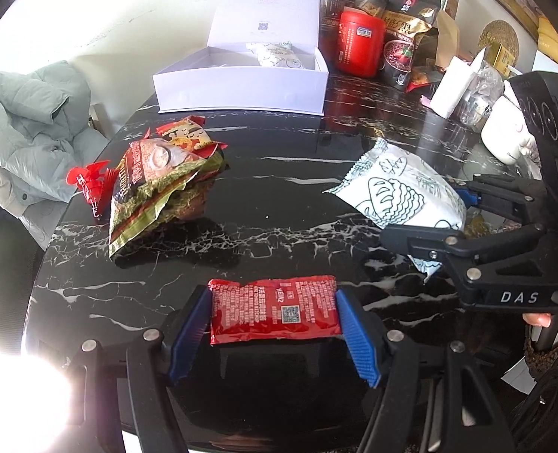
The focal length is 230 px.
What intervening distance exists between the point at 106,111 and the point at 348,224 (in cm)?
95.0

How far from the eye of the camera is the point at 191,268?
0.443 feet

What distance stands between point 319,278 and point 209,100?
254 mm

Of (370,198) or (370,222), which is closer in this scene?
(370,198)

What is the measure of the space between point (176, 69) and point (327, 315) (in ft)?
1.23

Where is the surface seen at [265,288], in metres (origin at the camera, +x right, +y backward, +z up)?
(-0.007, -0.119, -0.033)

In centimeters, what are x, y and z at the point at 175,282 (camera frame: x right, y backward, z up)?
(-6.4, -12.8, -3.5)

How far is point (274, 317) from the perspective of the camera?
10.7cm

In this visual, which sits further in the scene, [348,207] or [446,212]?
[348,207]

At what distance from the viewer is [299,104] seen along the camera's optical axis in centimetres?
25.1

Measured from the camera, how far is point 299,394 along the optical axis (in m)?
0.09

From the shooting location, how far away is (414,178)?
4.64 inches

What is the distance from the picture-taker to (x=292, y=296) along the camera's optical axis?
4.54 inches

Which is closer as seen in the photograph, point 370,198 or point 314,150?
point 370,198

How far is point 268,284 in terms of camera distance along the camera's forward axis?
121mm

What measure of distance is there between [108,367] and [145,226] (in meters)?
0.09

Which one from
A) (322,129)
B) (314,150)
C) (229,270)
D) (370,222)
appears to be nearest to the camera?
(229,270)

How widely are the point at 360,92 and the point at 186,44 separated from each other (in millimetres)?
547

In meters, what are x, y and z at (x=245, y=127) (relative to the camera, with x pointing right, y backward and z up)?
(-0.037, -0.235, 0.110)

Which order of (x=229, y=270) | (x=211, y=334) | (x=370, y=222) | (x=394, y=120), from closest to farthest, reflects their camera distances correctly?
(x=211, y=334)
(x=229, y=270)
(x=370, y=222)
(x=394, y=120)

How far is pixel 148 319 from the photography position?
112 mm

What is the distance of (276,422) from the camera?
0.08 m

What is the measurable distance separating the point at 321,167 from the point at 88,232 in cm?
21.4
